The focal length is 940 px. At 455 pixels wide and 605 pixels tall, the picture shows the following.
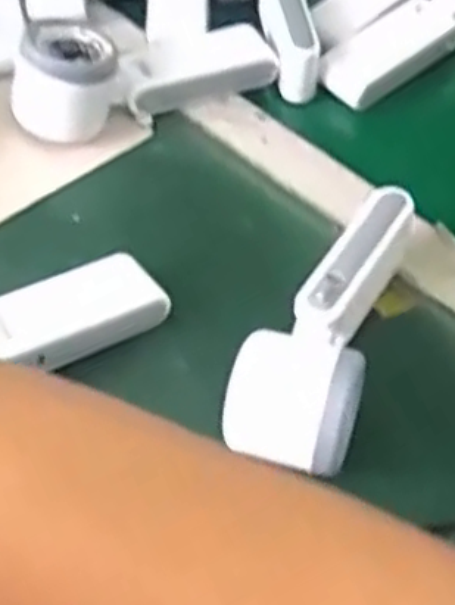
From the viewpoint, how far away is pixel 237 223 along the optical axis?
0.556 m

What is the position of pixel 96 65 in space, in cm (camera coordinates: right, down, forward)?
(-7.8, -14.0, 57.3)

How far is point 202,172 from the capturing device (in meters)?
0.575

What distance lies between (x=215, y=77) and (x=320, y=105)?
7.3 cm

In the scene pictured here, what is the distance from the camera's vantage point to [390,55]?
632 mm

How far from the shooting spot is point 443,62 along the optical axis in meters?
0.675

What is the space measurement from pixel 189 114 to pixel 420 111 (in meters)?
0.166

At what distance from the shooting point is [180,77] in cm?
61.6

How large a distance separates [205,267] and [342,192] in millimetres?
113

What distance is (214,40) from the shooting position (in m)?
0.639

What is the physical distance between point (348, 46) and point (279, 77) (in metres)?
0.050

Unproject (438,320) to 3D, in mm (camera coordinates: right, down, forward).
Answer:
(111, 10, 497)

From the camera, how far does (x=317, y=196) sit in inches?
23.26

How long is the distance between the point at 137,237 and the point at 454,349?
0.642ft

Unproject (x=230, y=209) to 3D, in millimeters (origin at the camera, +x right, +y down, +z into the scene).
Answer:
(2, -54, 559)

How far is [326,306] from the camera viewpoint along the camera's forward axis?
1.469 feet

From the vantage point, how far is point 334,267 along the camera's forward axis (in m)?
0.462
